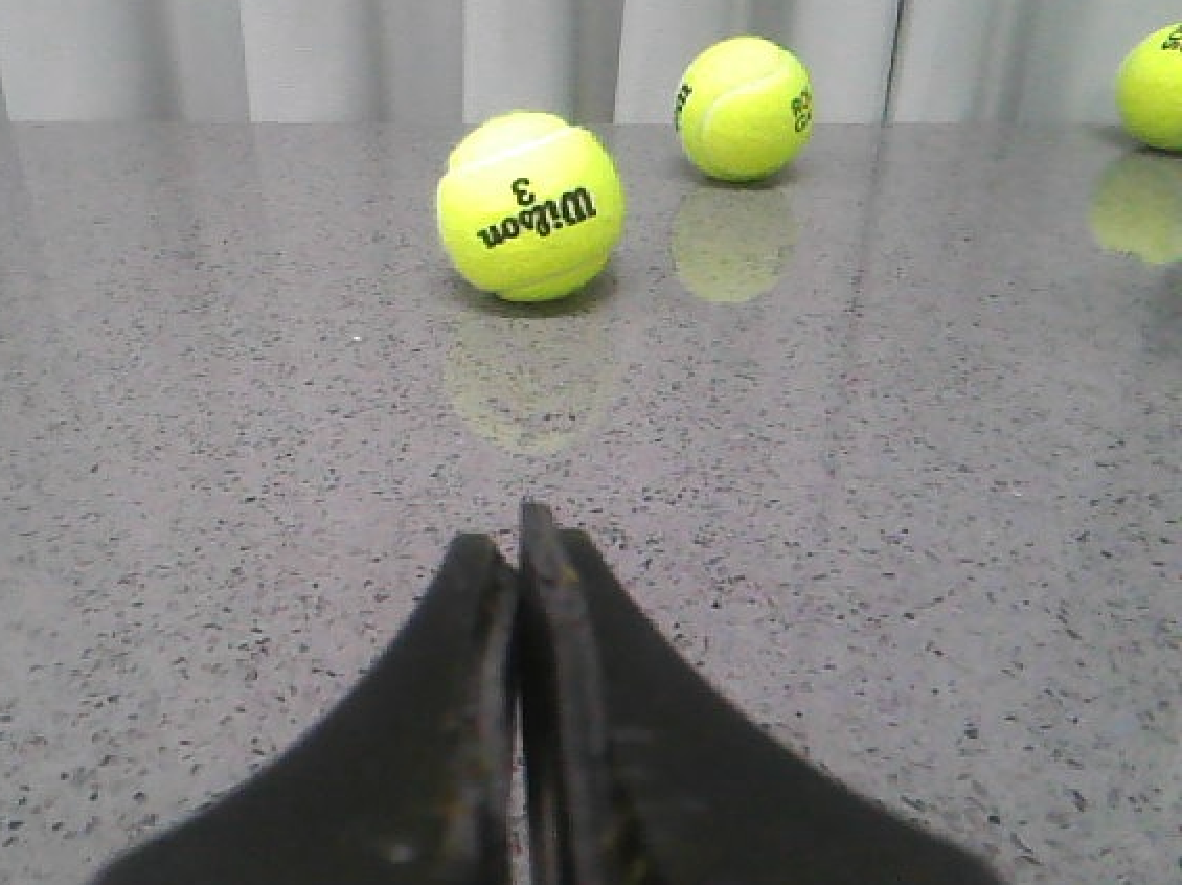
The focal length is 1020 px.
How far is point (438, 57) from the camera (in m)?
0.649
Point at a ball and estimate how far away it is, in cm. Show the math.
Location: (528, 187)
Opposite edges: (445, 169), (612, 246)
Size in the image = sqrt((612 - 445)^2 + (246 - 169)^2) = 184 px
Actual size ≈ 6.7 cm
Depth = focal length * actual size / size in the image = 1020 * 6.7 / 184 = 37.1 cm
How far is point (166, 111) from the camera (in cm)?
68.5
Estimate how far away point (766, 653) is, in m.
0.217
